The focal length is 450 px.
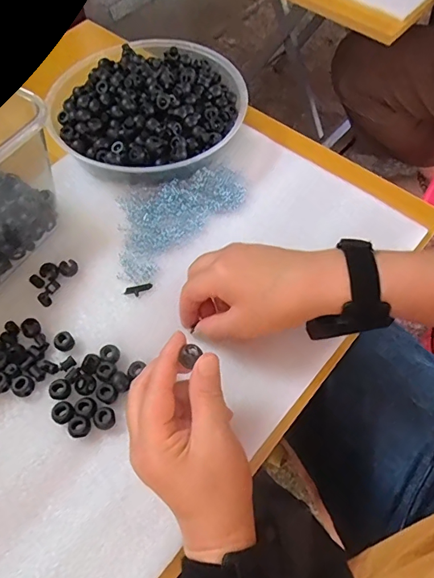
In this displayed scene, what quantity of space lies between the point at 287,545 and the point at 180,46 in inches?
21.30

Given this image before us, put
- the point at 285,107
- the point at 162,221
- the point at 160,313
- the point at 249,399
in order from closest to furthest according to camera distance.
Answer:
the point at 249,399
the point at 160,313
the point at 162,221
the point at 285,107

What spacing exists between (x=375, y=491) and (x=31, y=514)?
0.308 meters

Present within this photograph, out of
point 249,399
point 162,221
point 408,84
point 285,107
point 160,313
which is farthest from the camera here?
point 285,107

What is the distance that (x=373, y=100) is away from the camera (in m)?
0.815

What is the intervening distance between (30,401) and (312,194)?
0.349m

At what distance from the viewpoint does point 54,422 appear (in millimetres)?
371

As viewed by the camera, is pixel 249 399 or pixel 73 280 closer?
pixel 249 399

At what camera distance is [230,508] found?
289 mm

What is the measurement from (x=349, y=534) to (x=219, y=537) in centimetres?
23.8

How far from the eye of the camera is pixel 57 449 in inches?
14.27

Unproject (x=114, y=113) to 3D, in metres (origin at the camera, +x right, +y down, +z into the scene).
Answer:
(-0.111, -0.191, 0.487)

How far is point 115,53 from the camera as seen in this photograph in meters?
0.557

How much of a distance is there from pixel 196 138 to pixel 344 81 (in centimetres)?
45.8

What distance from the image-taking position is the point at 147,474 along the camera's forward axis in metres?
0.299

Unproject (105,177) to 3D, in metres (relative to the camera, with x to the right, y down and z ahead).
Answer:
(-0.125, -0.125, 0.500)

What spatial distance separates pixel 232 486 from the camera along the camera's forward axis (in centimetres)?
29.3

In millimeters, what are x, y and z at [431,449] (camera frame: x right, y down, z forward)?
(196, 147, 410)

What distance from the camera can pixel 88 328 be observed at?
0.415 metres

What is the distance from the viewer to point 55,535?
1.092 ft

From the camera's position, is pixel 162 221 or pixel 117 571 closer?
pixel 117 571

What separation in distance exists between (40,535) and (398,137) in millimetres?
876
